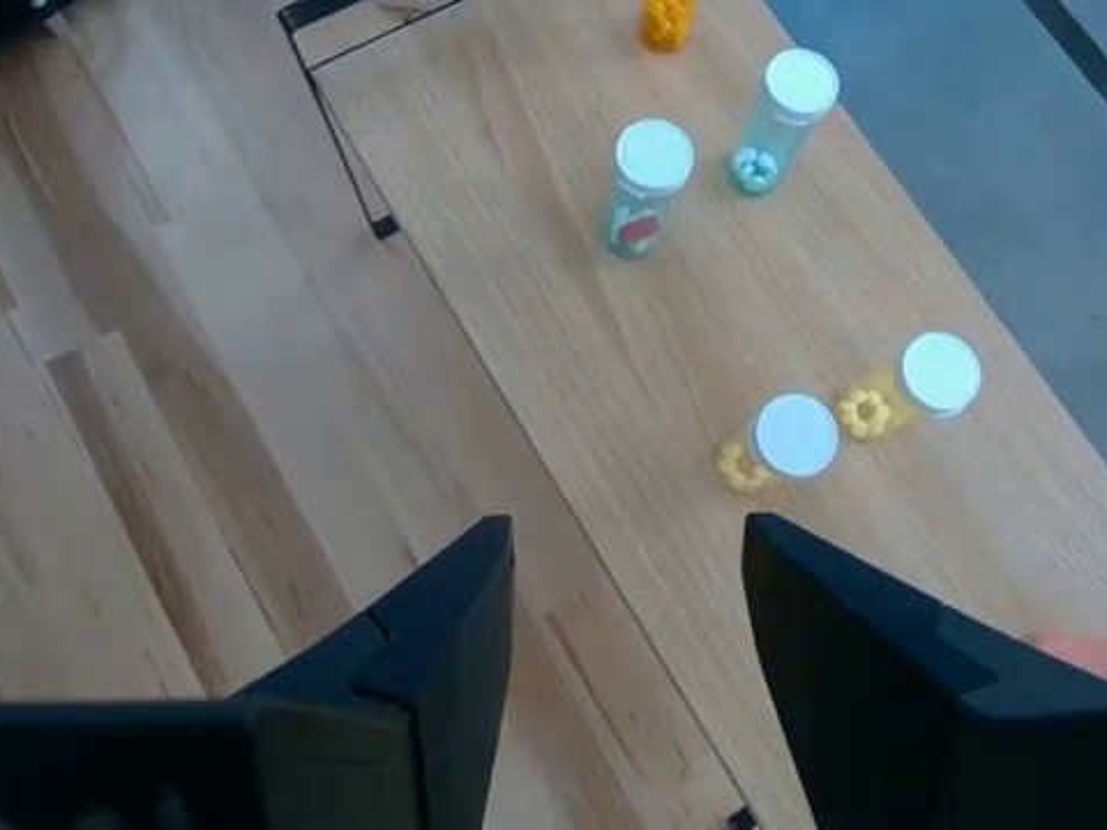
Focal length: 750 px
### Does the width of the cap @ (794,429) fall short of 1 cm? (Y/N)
N

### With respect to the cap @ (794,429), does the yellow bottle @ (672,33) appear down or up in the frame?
up

